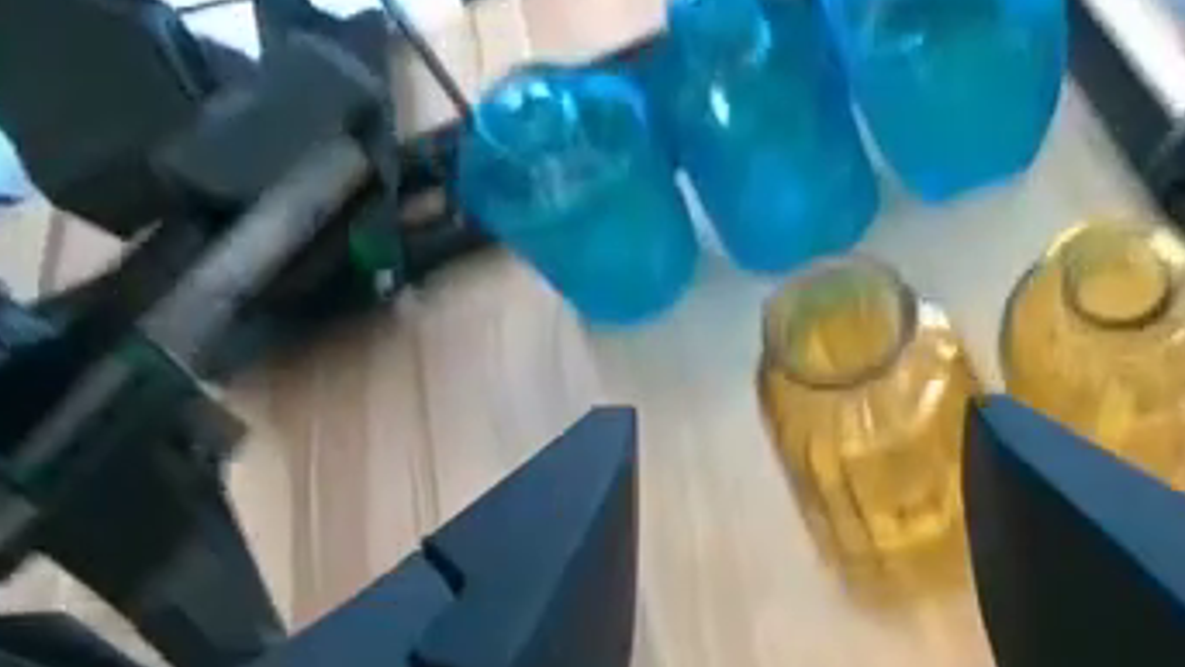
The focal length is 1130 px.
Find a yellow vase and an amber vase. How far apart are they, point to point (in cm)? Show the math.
Yellow vase: at (1131, 312), depth ≈ 25.5 cm
Amber vase: at (868, 388), depth ≈ 25.8 cm
Difference across the image ≈ 6.2 cm
Depth difference = 25.8 − 25.5 = 0.3 cm
Total distance = √(difference across the image² + depth difference²) = √(6.2² + 0.3²) = 6.2 cm
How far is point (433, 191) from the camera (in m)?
0.541
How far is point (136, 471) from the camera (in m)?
0.165
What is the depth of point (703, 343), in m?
0.407
